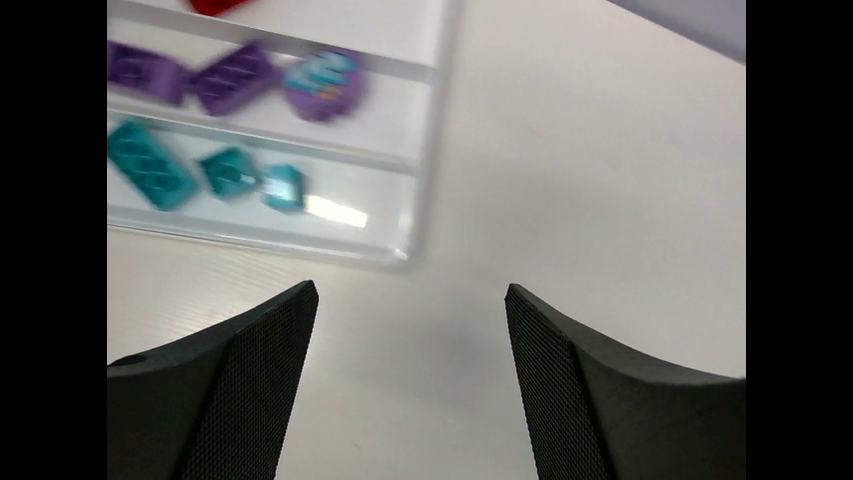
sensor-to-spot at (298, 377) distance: 0.13 m
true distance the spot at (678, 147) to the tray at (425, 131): 0.24 m
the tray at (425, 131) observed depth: 0.34 m
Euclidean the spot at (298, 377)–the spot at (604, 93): 0.36 m
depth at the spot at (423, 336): 0.34 m
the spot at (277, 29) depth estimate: 0.32 m
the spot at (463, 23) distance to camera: 0.34 m
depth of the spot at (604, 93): 0.36 m
